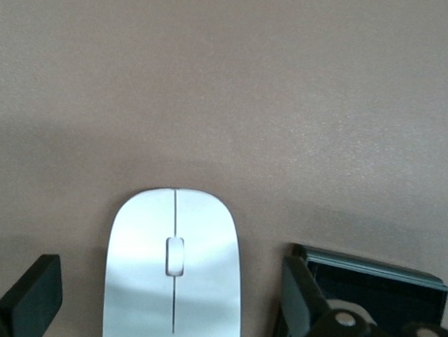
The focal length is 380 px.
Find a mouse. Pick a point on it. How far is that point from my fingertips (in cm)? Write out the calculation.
Where the fingertips would meet: pixel (171, 278), depth ≈ 16.4 cm
Mouse: pixel (171, 291), depth ≈ 14.6 cm
Ahead = object depth - fingertip depth = 14.6 - 16.4 = -1.8 cm
Right of the fingertips ≈ 0.1 cm
Down from the fingertips ≈ -0.2 cm
Straight-line distance = √(ahead² + right² + down²) = √((-1.8)² + 0.1² + (-0.2)²) = 1.8 cm
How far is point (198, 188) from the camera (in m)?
0.173
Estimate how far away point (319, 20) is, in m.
0.181
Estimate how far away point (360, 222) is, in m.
0.180
